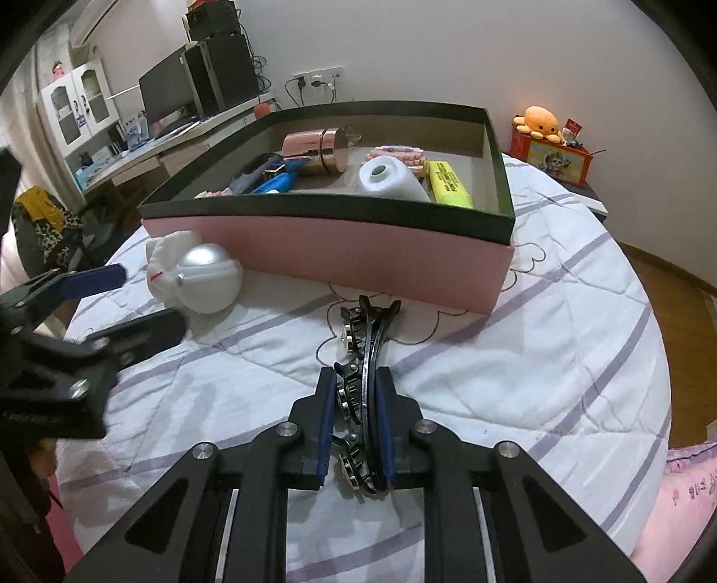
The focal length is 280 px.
Length of the straight line joining the yellow highlighter at [447, 183] and the black hair clip at [364, 332]? Report lengths in m. Return JSON.
Answer: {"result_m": 0.134}
Along the viewing direction, how far away is the white spool at [388, 179]? Report lengths in m. Return JSON.
Answer: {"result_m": 0.123}
What depth would a depth sensor at the camera report for the striped bedspread at [538, 359]? Report lengths in m. Return JSON.
Answer: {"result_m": 0.109}
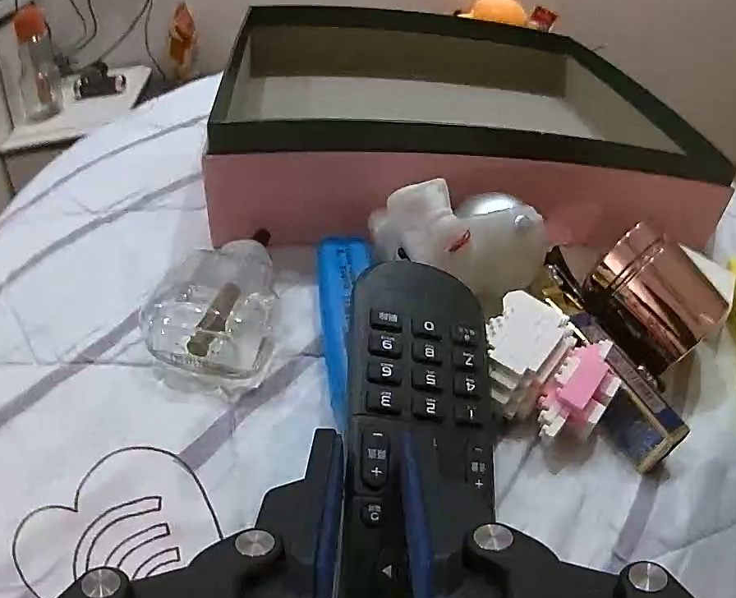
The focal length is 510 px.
Length of the straight line joining the black remote control at [418, 365] and the point at [295, 48]? Report lengths in m. Return JSON.
Answer: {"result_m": 0.312}
Along the viewing direction, how far away is the white toy at [460, 232]? Report lengths in m. Return JSON.
Answer: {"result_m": 0.172}
What depth would a depth sensor at the camera report for the point at [664, 135]? Report lengths in m. Return JSON.
Answer: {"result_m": 0.277}
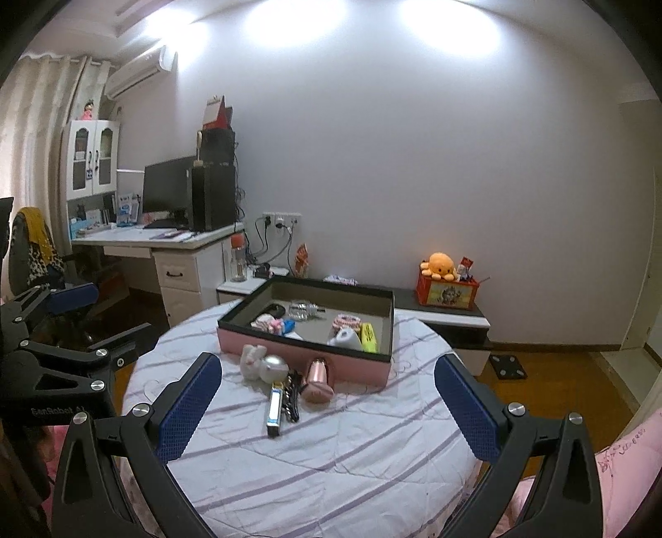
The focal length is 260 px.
Length of the straight line joining the point at [330, 157] and the striped cloth at [331, 447]? Report lengths in m. Return JSON.
Answer: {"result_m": 1.373}
Along the viewing direction, how far away is the silver ball at [275, 367]? Report lengths in m. Return JSON.
Answer: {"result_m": 0.326}
What depth would a depth sensor at the camera report for the white bunny toy at [253, 361]? Report lengths in m. Return JSON.
Answer: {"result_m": 0.327}
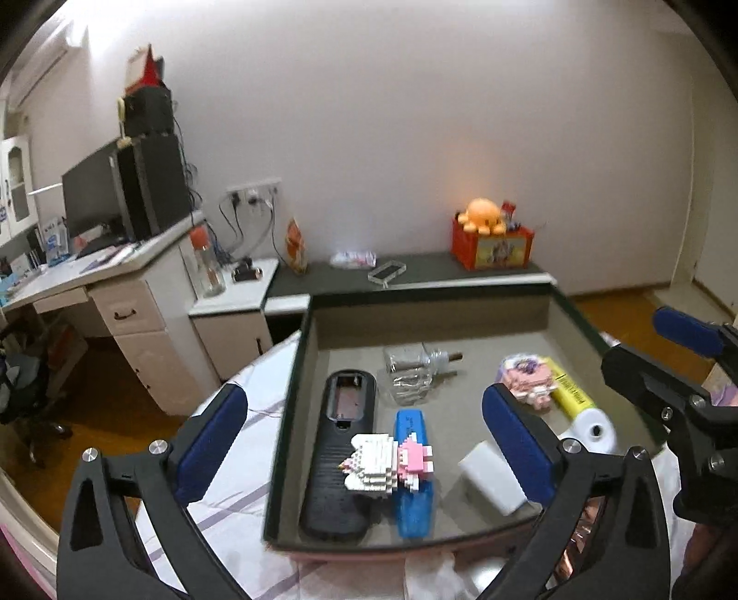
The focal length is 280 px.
Length of the straight line joining the point at [359, 428] and the point at [198, 362]? Report lengths in m. Return JSON.
Answer: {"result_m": 0.963}
Along the viewing direction, how far away is the blue case at [414, 514]? Report lengths in m. Return JSON.
Answer: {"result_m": 0.134}
What depth would a depth sensor at the camera report for the dark-rimmed tray at [295, 369]? Report lengths in m. Return JSON.
Answer: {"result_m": 0.199}
